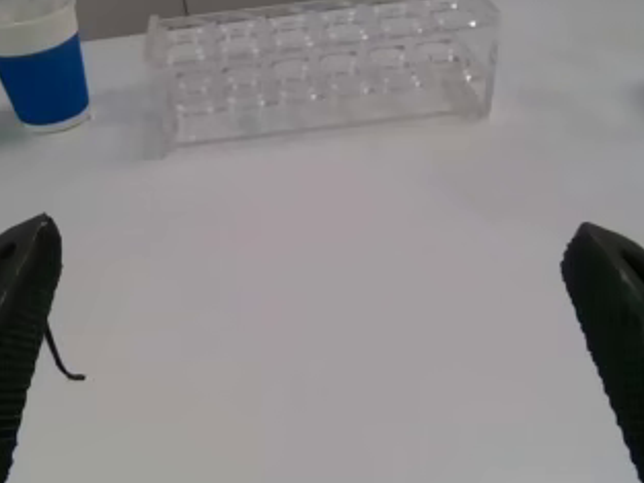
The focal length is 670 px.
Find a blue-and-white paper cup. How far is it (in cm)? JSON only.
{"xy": [36, 52], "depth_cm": 48.3}
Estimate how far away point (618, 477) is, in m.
0.26
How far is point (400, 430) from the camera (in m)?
0.29
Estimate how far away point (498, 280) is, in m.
0.35
